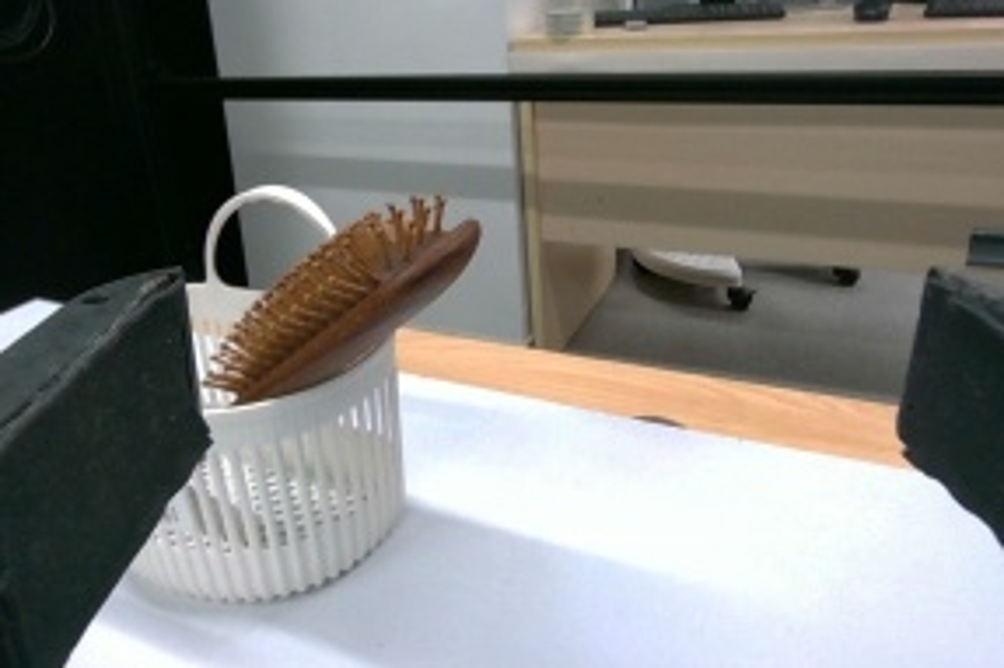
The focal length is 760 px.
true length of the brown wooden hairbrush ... 0.104 meters
